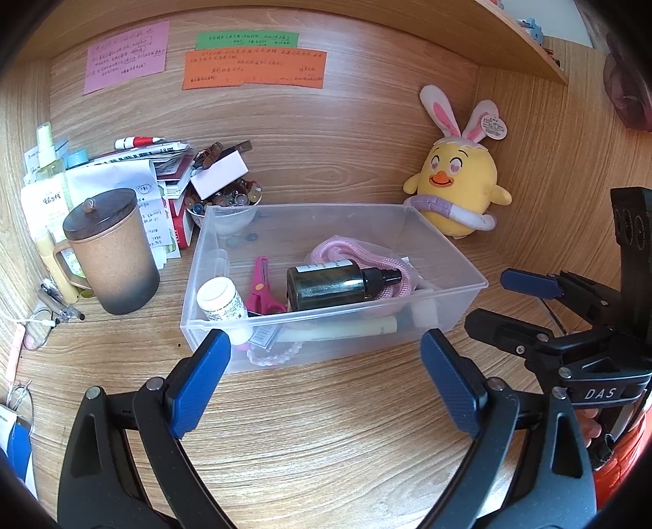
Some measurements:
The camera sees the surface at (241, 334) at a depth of 0.15 m.
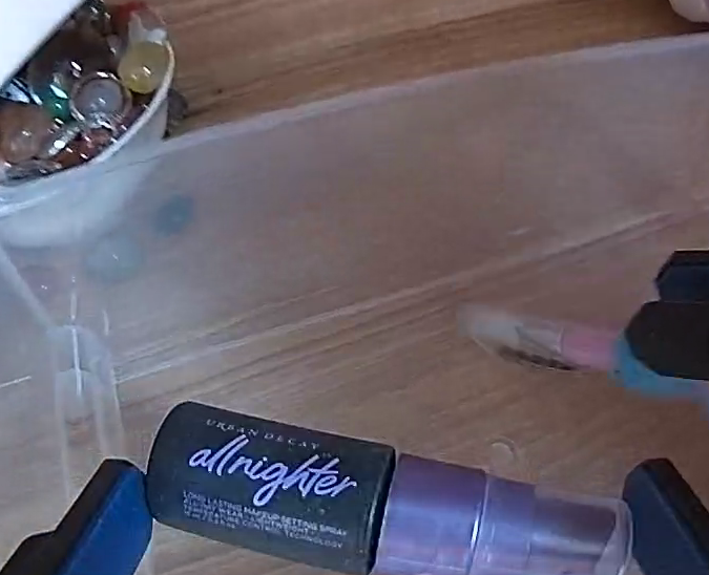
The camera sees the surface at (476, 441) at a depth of 0.18 m.
